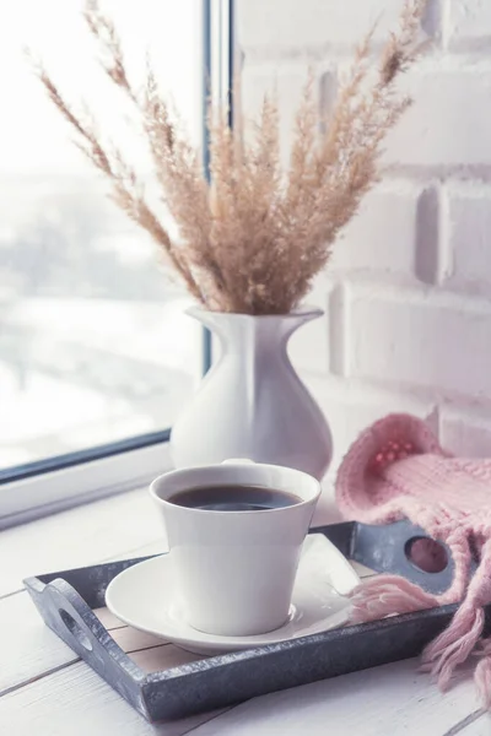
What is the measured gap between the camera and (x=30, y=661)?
0.58 meters

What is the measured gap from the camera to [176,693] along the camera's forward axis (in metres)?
0.51

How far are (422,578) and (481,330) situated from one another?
9.8 inches

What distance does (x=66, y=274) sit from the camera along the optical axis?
97 centimetres

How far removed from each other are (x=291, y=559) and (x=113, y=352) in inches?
20.1

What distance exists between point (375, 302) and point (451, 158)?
0.15m

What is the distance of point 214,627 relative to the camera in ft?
1.90

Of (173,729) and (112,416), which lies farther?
(112,416)

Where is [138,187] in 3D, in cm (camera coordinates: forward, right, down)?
(80, -9, -15)

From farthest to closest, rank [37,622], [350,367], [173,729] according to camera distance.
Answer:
[350,367]
[37,622]
[173,729]

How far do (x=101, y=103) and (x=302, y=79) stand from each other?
20 centimetres

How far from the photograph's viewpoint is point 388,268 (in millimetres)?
890

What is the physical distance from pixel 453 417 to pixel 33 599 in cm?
41

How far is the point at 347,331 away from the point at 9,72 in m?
0.39

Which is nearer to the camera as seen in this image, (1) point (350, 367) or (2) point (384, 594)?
(2) point (384, 594)

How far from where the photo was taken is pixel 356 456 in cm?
80

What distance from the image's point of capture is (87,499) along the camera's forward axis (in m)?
0.90

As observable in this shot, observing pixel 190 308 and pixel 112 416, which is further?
pixel 112 416

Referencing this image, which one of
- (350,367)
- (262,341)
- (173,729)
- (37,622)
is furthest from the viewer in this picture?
(350,367)

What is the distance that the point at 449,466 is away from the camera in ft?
2.54

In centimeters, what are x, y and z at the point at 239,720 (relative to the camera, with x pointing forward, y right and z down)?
(52, 0, 19)

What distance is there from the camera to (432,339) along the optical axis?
0.87 metres

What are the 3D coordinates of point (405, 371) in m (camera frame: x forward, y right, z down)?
(0.89, 0.15, 0.00)
